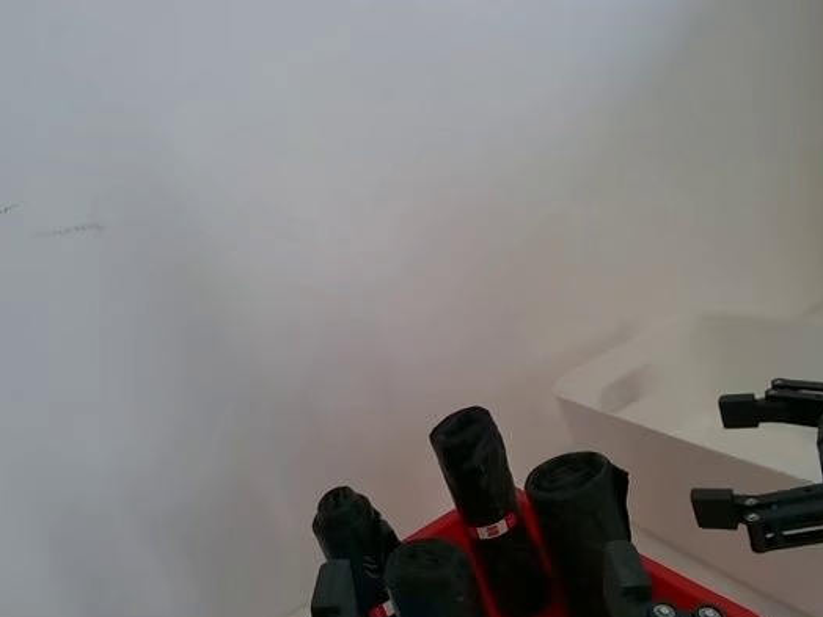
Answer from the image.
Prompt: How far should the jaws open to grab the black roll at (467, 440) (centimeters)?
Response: roughly 3.7 cm

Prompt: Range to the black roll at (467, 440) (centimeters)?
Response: roughly 39.3 cm

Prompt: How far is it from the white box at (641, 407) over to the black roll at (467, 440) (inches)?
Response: roughly 10.7 in

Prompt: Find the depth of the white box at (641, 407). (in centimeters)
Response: roughly 60.2 cm

